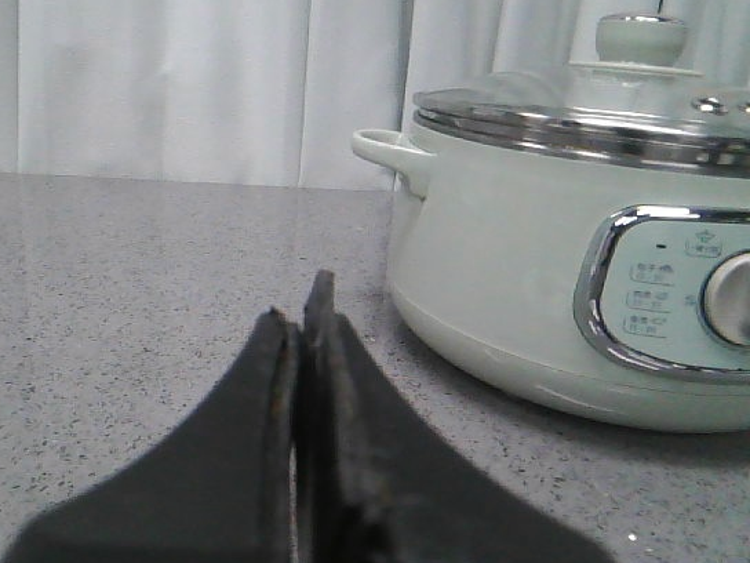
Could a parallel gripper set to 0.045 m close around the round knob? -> yes
